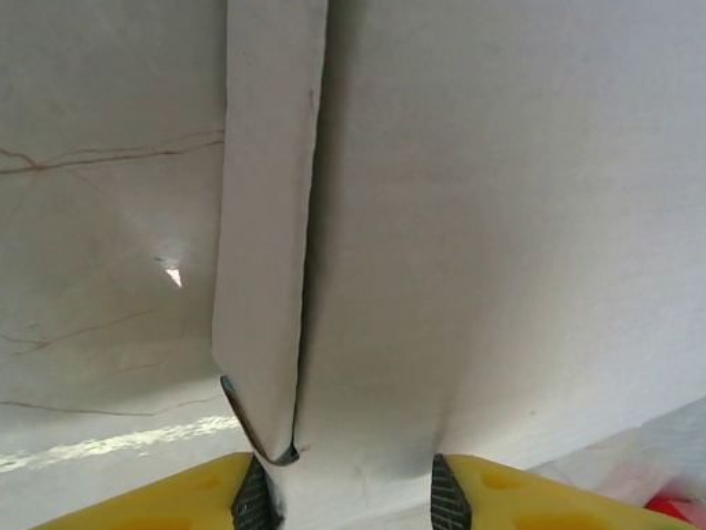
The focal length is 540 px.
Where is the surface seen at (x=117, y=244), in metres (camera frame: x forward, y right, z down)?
(0.080, -0.035, -0.003)

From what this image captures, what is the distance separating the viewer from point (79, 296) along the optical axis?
81mm

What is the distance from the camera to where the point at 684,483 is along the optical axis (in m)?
0.307

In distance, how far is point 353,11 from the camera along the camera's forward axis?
79 mm

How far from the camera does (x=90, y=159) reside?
7.3cm

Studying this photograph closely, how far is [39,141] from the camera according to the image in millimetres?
69

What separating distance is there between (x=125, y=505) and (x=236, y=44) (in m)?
0.062

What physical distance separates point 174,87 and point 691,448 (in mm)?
306

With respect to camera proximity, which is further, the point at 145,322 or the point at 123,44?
the point at 145,322

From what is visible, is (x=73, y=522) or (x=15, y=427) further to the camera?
(x=15, y=427)

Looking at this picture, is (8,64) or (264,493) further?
(264,493)

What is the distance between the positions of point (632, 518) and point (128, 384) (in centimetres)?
8.0

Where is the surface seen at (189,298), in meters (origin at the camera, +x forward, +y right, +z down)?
(0.091, -0.028, 0.006)

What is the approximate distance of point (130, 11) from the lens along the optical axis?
6.6 centimetres

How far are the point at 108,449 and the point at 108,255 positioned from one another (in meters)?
0.042

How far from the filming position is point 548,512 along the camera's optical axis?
68mm

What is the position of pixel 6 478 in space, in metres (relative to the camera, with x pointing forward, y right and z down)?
(0.092, -0.060, 0.037)

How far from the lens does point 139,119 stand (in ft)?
0.239

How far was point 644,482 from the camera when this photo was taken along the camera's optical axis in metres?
0.268
